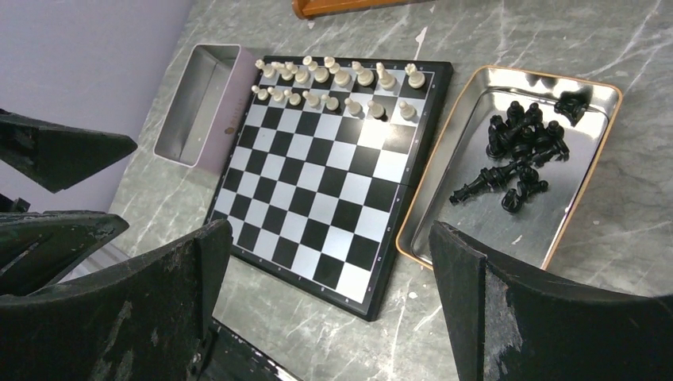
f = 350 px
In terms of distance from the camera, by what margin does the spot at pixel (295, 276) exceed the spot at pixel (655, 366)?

roughly 13.6 inches

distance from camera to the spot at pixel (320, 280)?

roughly 14.8 inches

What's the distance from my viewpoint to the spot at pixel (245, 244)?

roughly 17.2 inches

